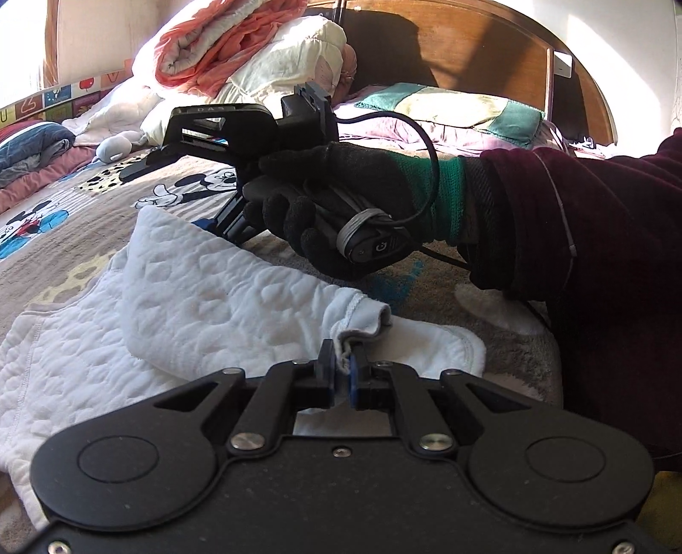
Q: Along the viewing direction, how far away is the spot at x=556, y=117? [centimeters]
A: about 72.1 centimeters
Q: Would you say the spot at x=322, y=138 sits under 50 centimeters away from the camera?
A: yes
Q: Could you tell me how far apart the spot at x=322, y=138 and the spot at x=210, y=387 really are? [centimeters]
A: about 20.9 centimeters
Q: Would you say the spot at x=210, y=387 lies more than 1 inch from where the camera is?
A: yes
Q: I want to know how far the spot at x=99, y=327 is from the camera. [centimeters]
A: about 18.0 centimeters
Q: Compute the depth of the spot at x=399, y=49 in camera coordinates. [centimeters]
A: about 82.6 centimeters
